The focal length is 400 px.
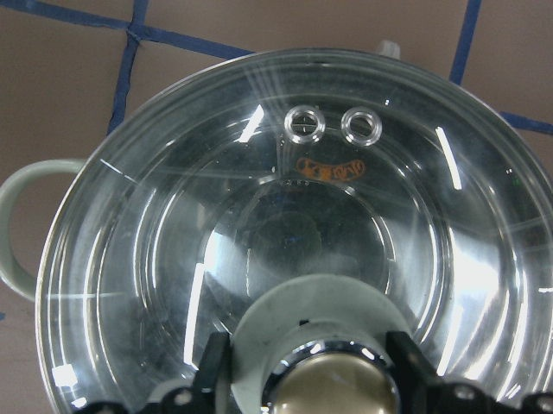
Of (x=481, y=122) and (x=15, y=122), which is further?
(x=15, y=122)

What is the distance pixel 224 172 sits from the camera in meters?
0.243

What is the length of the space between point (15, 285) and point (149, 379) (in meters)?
0.077

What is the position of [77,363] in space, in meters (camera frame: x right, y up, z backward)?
(-0.090, -0.070, -0.179)

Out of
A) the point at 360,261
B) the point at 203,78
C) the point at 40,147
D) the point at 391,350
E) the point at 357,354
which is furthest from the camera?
the point at 40,147

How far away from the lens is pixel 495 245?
19.4cm

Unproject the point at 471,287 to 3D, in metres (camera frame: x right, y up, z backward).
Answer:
(0.097, -0.041, -0.202)

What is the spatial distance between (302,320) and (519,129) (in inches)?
10.24

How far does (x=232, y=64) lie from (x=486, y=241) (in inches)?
5.74

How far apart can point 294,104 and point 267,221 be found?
110mm

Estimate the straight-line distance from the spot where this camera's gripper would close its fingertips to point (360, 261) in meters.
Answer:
0.125

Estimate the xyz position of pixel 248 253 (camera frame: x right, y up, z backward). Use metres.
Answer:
(-0.020, -0.032, -0.274)

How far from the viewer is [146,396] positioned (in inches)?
7.77

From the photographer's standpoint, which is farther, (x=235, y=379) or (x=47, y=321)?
(x=47, y=321)

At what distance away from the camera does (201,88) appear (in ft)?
0.552

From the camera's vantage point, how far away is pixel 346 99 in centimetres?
17.9

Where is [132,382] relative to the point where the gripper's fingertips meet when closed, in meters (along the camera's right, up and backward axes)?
(-0.083, -0.028, -0.035)

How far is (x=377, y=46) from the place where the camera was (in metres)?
0.298

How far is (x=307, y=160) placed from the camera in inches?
8.66

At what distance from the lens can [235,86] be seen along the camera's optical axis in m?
0.172

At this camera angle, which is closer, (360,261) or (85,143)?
(360,261)

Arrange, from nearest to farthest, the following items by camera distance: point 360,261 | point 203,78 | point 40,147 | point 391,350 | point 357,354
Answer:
1. point 357,354
2. point 391,350
3. point 203,78
4. point 360,261
5. point 40,147

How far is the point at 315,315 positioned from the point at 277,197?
5.08 inches

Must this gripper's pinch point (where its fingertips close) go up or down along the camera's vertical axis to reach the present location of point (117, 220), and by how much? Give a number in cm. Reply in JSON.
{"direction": "up", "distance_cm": 5.2}

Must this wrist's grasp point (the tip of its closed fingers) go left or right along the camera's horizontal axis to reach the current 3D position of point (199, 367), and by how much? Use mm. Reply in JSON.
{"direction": "left", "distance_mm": 37}

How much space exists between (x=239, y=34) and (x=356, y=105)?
0.152 metres

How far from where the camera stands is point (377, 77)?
17.0cm
